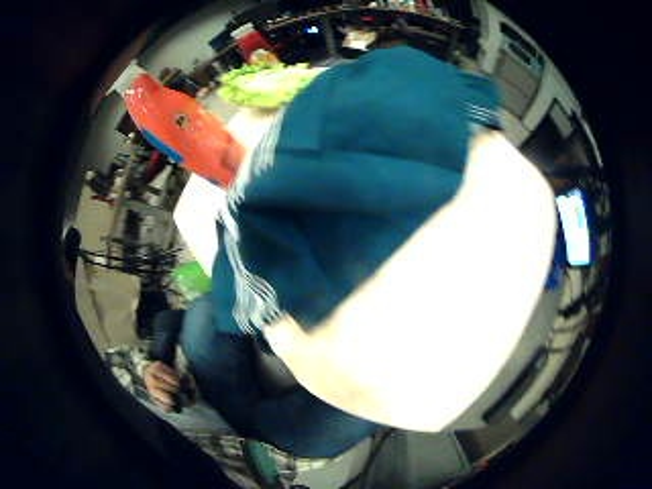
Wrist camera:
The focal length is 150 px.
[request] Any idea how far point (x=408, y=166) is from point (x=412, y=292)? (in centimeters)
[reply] Just about 11.2 centimeters.
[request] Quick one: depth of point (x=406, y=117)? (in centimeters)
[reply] Estimated at 10.3 centimeters.
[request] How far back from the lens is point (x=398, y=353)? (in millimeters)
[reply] Its depth is about 119 millimeters.
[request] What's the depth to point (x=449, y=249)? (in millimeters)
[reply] Depth: 125 millimeters.
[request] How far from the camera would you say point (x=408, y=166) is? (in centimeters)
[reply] About 10.9 centimeters.
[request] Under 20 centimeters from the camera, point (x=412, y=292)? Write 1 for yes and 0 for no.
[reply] 1
